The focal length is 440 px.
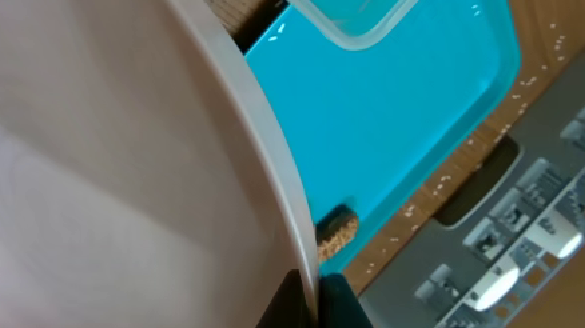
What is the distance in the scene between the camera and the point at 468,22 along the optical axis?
37.1 cm

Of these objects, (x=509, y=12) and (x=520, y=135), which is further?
(x=520, y=135)

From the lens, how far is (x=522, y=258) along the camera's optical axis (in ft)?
2.75

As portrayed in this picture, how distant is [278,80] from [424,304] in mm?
422

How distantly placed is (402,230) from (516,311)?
1.685 ft

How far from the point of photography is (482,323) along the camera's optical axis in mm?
860

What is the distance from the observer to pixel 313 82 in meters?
0.31

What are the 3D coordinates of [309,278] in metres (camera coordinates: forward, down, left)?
(0.081, 0.021, -0.003)

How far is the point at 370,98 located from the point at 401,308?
35.5 centimetres

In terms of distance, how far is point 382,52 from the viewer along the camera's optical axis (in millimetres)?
335

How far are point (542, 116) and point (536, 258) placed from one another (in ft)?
1.42

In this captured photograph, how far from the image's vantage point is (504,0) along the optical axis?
0.36m

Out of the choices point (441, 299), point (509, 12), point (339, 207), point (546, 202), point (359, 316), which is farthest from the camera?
point (441, 299)

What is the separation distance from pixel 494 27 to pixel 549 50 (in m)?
0.16

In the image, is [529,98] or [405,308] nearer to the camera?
[529,98]

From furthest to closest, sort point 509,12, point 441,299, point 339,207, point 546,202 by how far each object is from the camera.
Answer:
point 441,299 → point 546,202 → point 339,207 → point 509,12

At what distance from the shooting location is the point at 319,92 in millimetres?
324

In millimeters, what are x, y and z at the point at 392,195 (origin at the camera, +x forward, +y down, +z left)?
(488, 35, -113)

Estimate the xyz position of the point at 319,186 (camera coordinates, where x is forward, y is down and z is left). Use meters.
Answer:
(0.400, 0.020, -0.026)

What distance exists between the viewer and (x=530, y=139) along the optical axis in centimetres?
56.2

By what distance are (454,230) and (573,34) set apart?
292mm

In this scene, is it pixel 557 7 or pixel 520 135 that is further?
pixel 520 135

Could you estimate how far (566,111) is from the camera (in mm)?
546
